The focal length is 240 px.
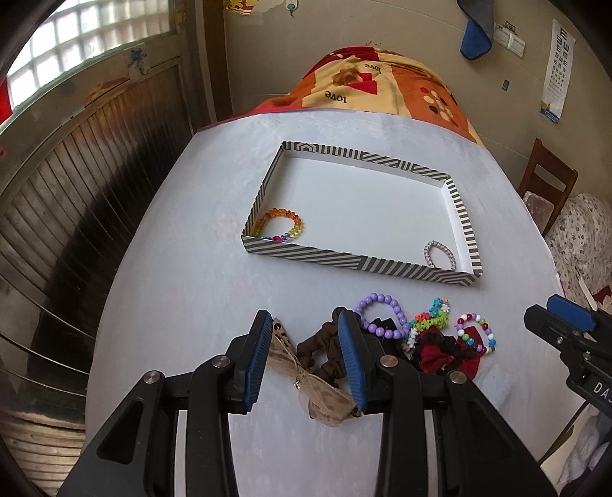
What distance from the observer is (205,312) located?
254mm

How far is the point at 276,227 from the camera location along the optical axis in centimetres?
32.6

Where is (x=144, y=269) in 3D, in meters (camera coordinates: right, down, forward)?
(-0.230, 0.018, 0.278)

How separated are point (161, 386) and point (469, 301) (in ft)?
1.165

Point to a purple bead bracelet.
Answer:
(380, 315)

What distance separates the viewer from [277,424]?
191 millimetres

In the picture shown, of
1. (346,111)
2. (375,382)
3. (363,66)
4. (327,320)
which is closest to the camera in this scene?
(375,382)

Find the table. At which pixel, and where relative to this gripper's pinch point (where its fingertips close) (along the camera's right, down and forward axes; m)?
(183, 298), offset (-0.151, 0.018, 0.130)

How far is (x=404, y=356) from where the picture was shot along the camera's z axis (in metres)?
0.214

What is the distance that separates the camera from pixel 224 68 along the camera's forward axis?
577mm

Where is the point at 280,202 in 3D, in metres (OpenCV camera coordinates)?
(-0.038, -0.083, 0.352)

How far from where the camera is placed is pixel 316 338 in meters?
0.227

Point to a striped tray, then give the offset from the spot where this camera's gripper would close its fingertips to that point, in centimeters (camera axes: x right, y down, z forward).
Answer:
[346, 263], offset (5.0, -2.6, 15.5)

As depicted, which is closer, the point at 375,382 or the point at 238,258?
the point at 375,382

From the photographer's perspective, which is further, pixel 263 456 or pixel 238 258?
pixel 238 258

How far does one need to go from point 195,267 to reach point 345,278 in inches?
7.71

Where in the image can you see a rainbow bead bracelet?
[281, 227]

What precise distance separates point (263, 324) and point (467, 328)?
279 millimetres

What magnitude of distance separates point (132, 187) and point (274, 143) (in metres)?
0.329

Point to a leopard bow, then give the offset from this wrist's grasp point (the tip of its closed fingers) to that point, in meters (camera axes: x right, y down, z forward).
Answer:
[310,378], offset (0.004, 0.077, 0.065)

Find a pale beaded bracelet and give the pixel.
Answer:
[439, 254]

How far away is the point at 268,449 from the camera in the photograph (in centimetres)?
17.5

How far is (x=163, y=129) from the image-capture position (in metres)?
0.458
